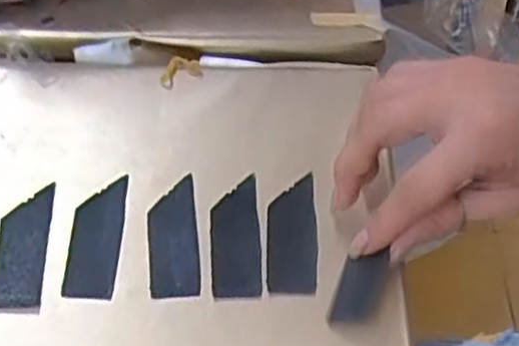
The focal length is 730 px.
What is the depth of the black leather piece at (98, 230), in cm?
34.6
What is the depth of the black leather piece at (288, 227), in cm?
35.1
